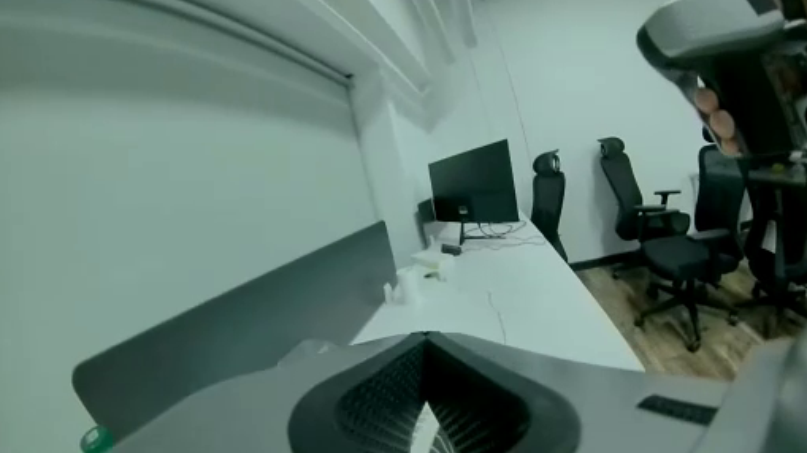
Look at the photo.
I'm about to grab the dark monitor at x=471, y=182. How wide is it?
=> 350 millimeters
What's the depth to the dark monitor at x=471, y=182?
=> 1146 millimeters
